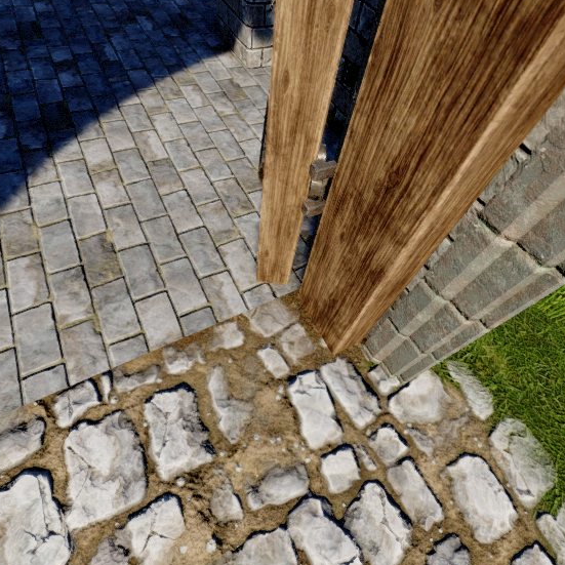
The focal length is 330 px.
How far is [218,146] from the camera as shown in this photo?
2.65 meters

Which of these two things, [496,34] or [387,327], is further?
[387,327]

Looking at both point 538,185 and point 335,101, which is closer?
point 538,185

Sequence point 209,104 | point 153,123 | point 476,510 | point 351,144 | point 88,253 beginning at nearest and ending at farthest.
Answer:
1. point 351,144
2. point 476,510
3. point 88,253
4. point 153,123
5. point 209,104

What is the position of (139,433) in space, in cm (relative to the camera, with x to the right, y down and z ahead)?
(-66, 70, 158)

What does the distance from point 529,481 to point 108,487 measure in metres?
1.98

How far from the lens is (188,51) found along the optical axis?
3.37 m

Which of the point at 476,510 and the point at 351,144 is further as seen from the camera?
the point at 476,510

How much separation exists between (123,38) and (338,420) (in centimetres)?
413

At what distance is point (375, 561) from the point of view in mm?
1427

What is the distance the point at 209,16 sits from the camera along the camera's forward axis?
385 cm

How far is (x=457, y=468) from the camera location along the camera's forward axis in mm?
1628

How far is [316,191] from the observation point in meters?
1.30

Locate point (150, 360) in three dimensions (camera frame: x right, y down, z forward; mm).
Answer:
(-684, 401, 1757)

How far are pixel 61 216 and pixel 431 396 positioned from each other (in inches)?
97.6

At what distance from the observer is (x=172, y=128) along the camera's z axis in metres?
2.70

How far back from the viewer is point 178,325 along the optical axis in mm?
1845

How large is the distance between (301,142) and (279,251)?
2.19 feet

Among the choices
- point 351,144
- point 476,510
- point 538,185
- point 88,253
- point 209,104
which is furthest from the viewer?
point 209,104

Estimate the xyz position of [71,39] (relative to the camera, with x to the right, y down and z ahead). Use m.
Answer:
(-2.09, -2.42, 3.24)

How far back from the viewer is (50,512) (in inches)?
55.7

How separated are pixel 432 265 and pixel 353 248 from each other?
0.98 feet

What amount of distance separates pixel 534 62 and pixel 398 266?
2.13ft
